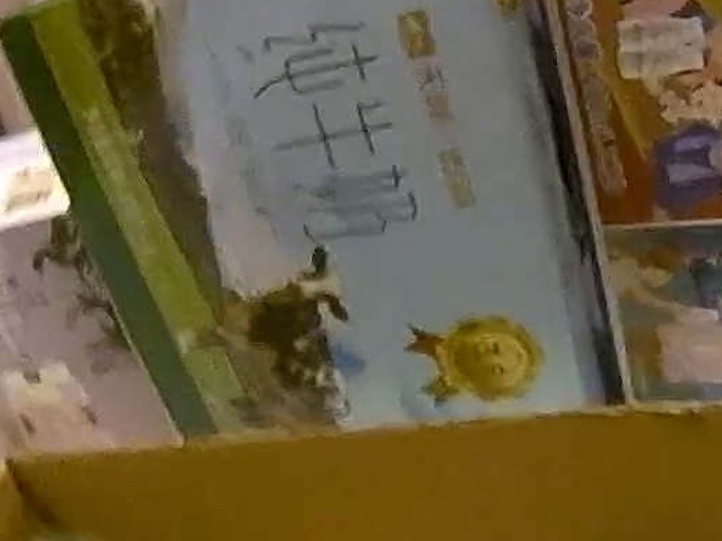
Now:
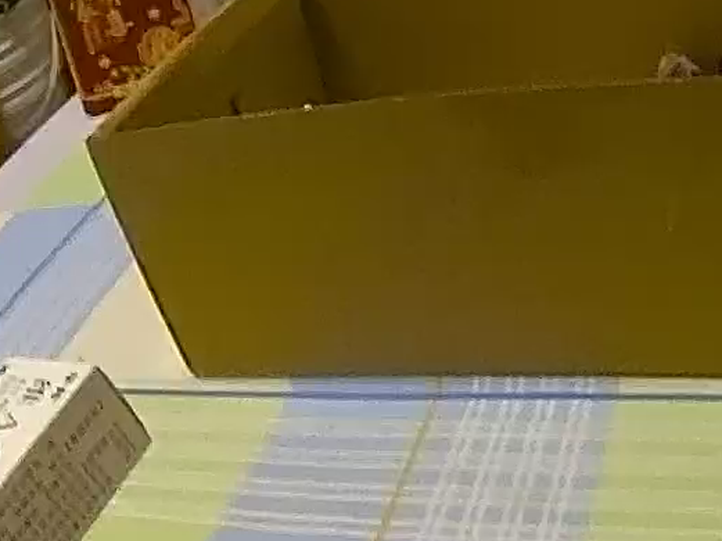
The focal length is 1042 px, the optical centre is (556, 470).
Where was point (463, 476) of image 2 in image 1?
out of view
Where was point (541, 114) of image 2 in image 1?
out of view
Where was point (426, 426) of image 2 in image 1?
out of view
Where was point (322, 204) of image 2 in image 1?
out of view
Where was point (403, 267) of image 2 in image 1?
out of view
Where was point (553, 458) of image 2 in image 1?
out of view
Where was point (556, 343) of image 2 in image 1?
out of view
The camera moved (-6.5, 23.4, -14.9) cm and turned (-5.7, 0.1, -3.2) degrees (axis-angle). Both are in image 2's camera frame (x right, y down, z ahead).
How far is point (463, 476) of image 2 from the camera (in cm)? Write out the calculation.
Same point in image 1: out of view, so can't triangulate
Depth ≈ 39.5 cm
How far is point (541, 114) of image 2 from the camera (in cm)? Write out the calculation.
Same point in image 1: out of view, so can't triangulate
Depth ≈ 33.2 cm
